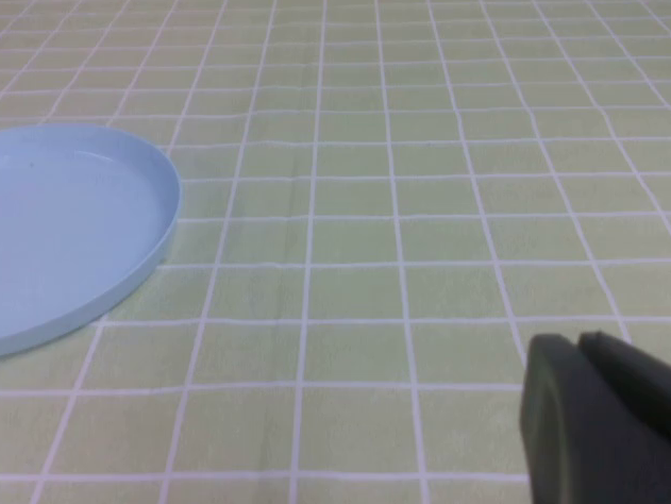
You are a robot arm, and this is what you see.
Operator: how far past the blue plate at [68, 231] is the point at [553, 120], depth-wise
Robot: Around 3.3in, I think.
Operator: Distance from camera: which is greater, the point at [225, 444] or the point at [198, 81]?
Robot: My answer is the point at [198, 81].
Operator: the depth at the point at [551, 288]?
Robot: It's roughly 12.1in from the lens.
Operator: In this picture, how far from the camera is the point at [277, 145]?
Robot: I'd say 15.5in.
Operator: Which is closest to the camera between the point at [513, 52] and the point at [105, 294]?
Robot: It's the point at [105, 294].
